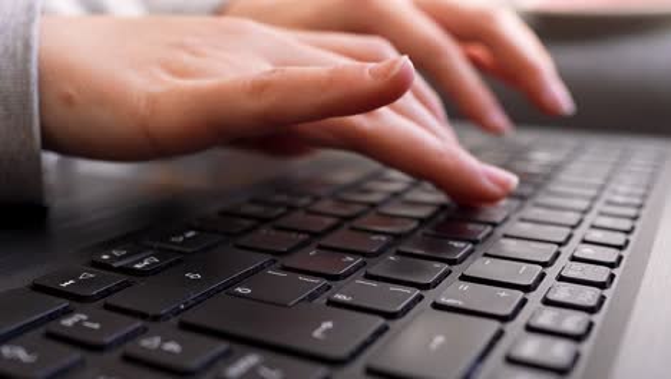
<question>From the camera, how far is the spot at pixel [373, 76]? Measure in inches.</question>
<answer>It's 9 in away.</answer>
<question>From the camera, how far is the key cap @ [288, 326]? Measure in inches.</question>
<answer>It's 7 in away.</answer>
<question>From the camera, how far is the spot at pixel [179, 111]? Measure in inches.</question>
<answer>It's 9 in away.</answer>
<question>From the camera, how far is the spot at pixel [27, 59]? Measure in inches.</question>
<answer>It's 9 in away.</answer>
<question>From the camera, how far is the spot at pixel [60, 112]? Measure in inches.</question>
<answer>It's 10 in away.</answer>
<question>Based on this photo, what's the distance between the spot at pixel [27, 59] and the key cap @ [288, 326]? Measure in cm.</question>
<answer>I'd say 10 cm.</answer>
